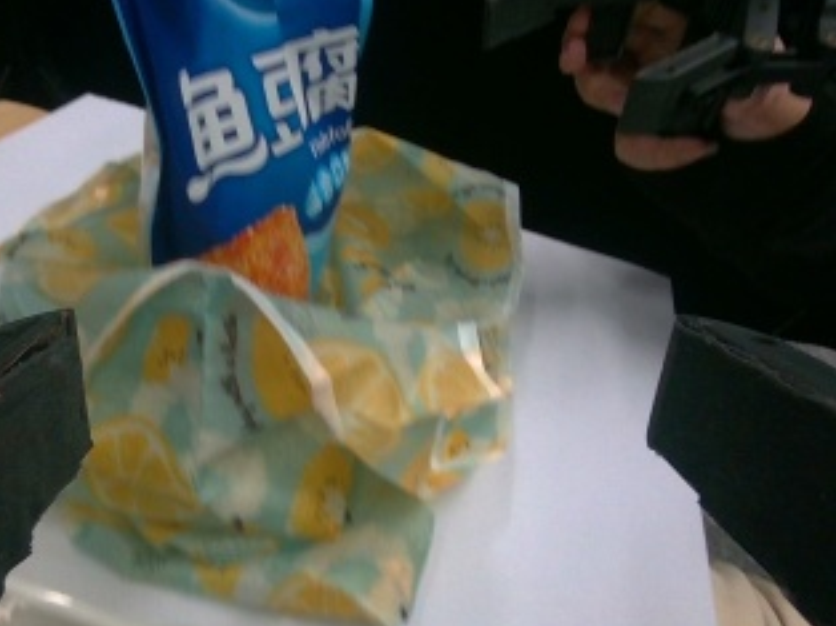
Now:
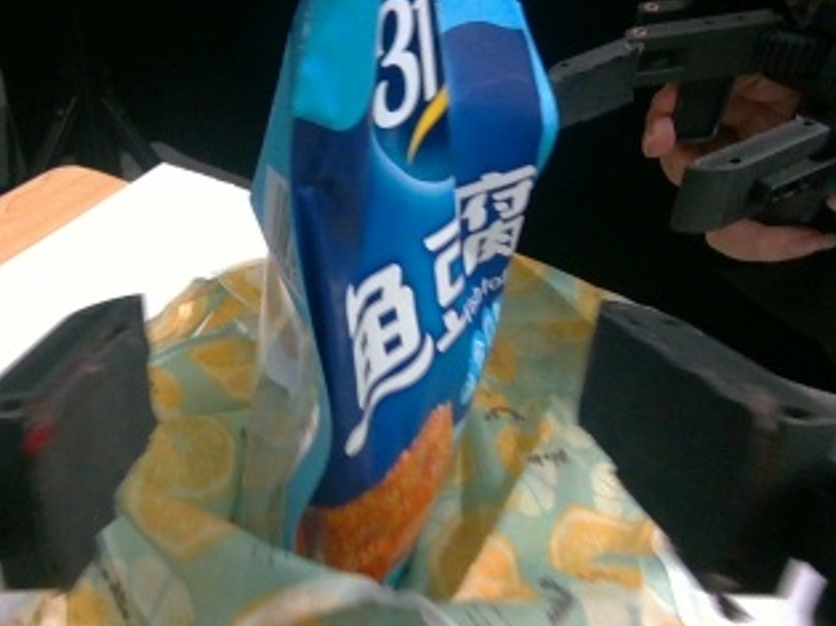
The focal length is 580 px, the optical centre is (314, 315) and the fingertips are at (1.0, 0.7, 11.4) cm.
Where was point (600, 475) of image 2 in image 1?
[444, 306]
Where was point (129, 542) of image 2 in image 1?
[36, 305]
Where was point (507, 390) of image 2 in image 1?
[380, 255]
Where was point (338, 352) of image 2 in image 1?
[172, 113]
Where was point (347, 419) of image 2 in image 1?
[185, 167]
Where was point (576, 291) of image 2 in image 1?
[427, 162]
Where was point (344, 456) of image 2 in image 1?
[186, 199]
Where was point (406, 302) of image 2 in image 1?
[239, 103]
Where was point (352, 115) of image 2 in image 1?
out of view
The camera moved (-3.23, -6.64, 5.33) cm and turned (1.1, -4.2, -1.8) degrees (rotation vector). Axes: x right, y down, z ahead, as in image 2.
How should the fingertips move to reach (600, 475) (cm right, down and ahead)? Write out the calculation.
In image 1: (444, 306)
Lens distortion: small
With the camera's turn undone = (444, 306) rotated by (-1.1, 4.2, 1.8) degrees = (490, 322)
Disparity in y = 322 − 475 = -153 px
Pixels from centre = 322 − 315 = 7 px
Depth = (focal length × move down − pixels from centre × move ahead) / disparity = (580 × (-6.64) − 7 × 5.33) / (-153) = (-3851.2 − 37.31) / (-153) = -3888.51 / (-153) = 25.4 cm
Right of the camera = (x − centre x) × depth / focal length = (600 − 314) × 25.4 / 580 = 12.5 cm
Down from the camera = (y − centre y) × depth / focal length = (475 − 315) × 25.4 / 580 = 7.0 cm
From the fingertips = (right, down, depth) − fingertips = (12.5, 7.0, 25.4) − (1.0, 0.7, 11.4) = (11.5, 6.3, 14.0) cm
If I closed now, would that point be between the fingertips? no
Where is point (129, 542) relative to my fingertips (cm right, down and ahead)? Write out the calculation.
In image 1: (36, 305)
Lens distortion: small
With the camera's turn undone = (36, 305) rotated by (-1.1, 4.2, 1.8) degrees = (87, 308)
Disparity in y = 308 − 542 = -234 px
Pixels from centre = 308 − 315 = -7 px
Depth = (focal length × move down − pixels from centre × move ahead) / disparity = (580 × (-6.64) − (-7) × 5.33) / (-234) = (-3851.2 − (-37.31)) / (-234) = -3813.89 / (-234) = 16.3 cm
Right of the camera = (x − centre x) × depth / focal length = (129 − 314) × 16.3 / 580 = -5.2 cm
Down from the camera = (y − centre y) × depth / focal length = (542 − 315) × 16.3 / 580 = 6.4 cm
From the fingertips = (right, down, depth) − fingertips = (-5.2, 6.4, 16.3) − (1.0, 0.7, 11.4) = (-6.2, 5.7, 4.9) cm
If I closed now, would that point be between the fingertips? no
